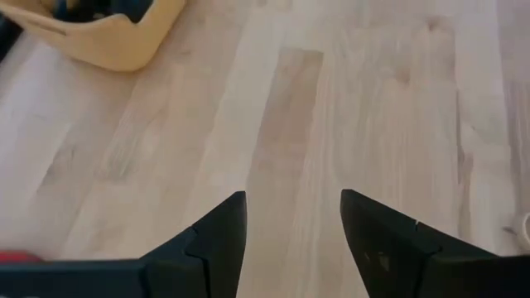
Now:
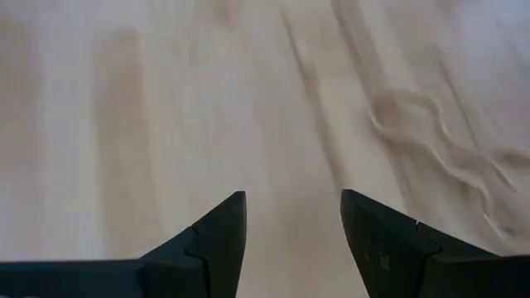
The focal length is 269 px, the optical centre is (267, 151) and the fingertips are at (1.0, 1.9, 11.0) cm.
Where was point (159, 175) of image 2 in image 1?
[304, 187]
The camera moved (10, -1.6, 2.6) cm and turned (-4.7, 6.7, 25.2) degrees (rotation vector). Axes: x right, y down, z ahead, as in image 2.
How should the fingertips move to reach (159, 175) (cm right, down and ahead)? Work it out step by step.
Match in image 1: (304, 187)
Lens distortion: small
Corrected for the turn = (304, 187) rotated by (4.7, -6.7, -25.2) degrees = (280, 153)
Disparity in x = 280 - 159 = 121 px
Pixels from centre = 280 - 267 = 13 px
Depth = (focal length * move right - pixels from centre * move ahead) / disparity = (269 * 10 - 13 * 2.6) / 121 = (2690 - 33.8) / 121 = 2656.2 / 121 = 22.0 cm
Right of the camera = (x - centre x) * depth / focal length = (159 - 267) * 22.0 / 269 = -8.8 cm
Down from the camera = (y - centre y) * depth / focal length = (175 - 151) * 22.0 / 269 = 2.0 cm
From the fingertips = (right, down, depth) - fingertips = (-8.8, 2.0, 22.0) - (1.0, 1.9, 11.0) = (-9.8, 0.1, 11.0) cm
Between the fingers? no
